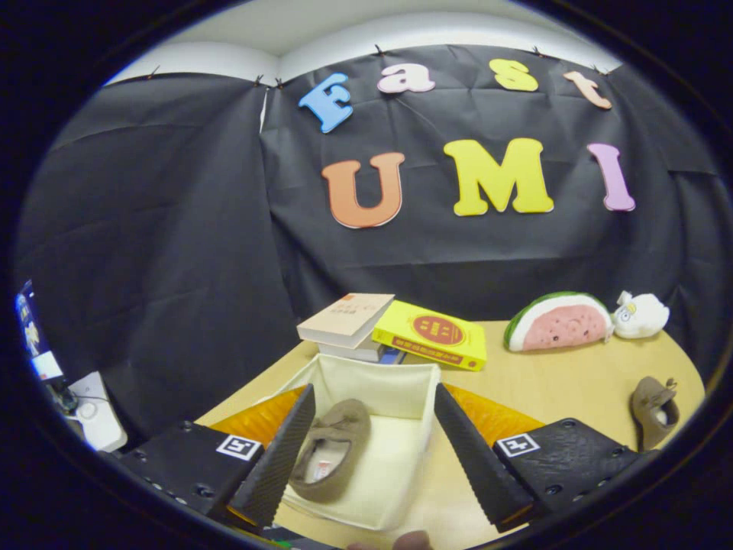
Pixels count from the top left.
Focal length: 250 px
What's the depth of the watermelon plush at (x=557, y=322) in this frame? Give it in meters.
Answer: Its depth is about 0.437 m.
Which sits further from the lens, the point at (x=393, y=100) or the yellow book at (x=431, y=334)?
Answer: My answer is the point at (x=393, y=100).
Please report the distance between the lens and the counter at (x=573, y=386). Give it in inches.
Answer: The counter at (x=573, y=386) sits about 12.2 in away.
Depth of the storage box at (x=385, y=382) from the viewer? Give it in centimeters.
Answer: Looks like 31.2 cm.
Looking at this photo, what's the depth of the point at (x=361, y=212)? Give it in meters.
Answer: Around 0.900 m.
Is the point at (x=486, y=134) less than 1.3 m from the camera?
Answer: yep
